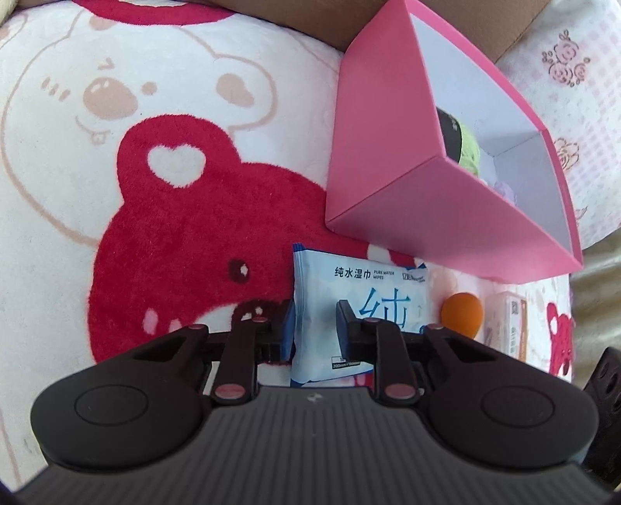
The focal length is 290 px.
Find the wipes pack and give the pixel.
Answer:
(361, 311)

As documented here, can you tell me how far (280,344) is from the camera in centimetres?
9.9

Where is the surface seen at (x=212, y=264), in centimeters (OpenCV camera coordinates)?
(-5.8, 1.4, 15.9)

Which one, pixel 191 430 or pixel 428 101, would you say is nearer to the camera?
pixel 191 430

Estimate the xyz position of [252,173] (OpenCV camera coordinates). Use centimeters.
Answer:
(-4.0, -4.4, 18.8)

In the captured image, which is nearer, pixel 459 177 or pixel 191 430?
pixel 191 430

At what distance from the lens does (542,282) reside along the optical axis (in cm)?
36.7

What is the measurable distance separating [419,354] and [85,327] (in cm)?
16.2

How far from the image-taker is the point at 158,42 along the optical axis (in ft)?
0.580

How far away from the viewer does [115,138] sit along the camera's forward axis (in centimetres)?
14.8

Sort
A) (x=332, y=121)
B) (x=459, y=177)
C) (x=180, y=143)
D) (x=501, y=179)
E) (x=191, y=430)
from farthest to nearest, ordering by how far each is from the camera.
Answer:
(x=501, y=179) → (x=332, y=121) → (x=180, y=143) → (x=459, y=177) → (x=191, y=430)

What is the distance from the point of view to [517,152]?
1.084 ft

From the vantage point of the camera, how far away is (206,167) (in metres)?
0.174

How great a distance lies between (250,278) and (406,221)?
3.98 inches

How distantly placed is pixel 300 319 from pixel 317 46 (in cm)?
26.8

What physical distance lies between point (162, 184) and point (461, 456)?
18.5 cm

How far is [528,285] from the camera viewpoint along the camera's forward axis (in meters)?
0.337

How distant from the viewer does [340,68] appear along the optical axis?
26.2 cm
